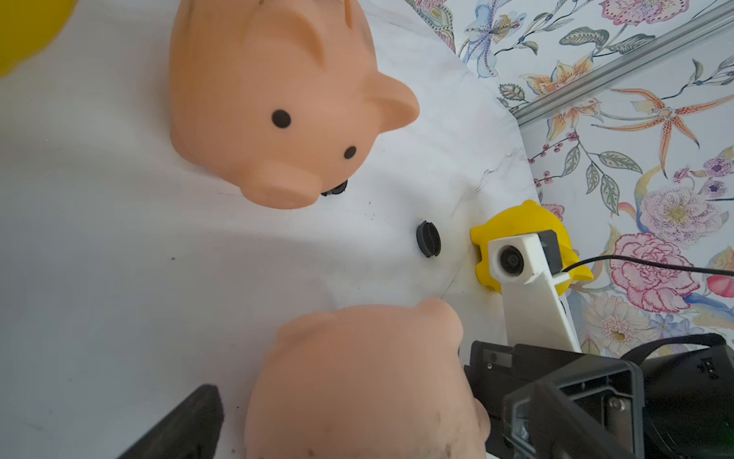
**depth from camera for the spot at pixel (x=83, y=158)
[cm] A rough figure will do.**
Approx. 14 centimetres

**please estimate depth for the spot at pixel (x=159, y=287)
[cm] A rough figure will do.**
Approx. 15 centimetres

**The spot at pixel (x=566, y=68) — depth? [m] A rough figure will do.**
Approx. 0.72 metres

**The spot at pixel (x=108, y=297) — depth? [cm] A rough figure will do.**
Approx. 14 centimetres

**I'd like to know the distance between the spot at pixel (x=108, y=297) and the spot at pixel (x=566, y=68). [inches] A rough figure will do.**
Approx. 35 inches

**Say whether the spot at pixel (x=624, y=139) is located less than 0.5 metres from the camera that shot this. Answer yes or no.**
No

